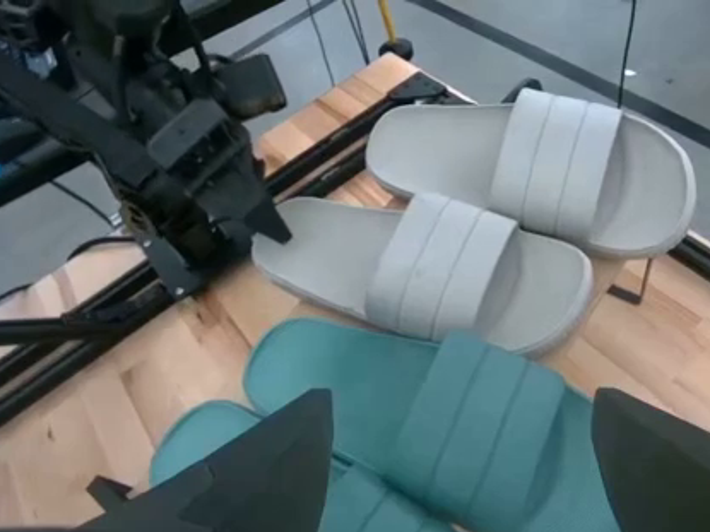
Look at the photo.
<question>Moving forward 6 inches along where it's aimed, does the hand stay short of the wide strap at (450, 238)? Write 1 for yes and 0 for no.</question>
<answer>1</answer>
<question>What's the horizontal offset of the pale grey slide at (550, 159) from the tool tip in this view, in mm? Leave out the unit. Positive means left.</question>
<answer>-74</answer>
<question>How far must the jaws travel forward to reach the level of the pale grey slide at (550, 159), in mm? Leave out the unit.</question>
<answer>274</answer>
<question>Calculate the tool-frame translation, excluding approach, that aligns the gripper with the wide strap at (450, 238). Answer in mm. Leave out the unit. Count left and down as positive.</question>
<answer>-10, 26</answer>
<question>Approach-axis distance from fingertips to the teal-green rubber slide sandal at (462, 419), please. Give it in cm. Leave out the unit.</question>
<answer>16.0</answer>
